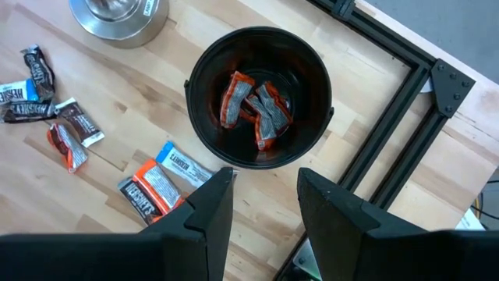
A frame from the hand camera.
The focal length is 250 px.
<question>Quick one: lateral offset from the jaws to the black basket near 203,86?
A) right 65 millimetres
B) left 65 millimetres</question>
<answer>B)</answer>
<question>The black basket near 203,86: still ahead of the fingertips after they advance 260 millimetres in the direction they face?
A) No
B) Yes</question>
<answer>A)</answer>
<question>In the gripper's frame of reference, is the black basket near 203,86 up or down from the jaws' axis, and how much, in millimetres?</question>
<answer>up 9 millimetres</answer>
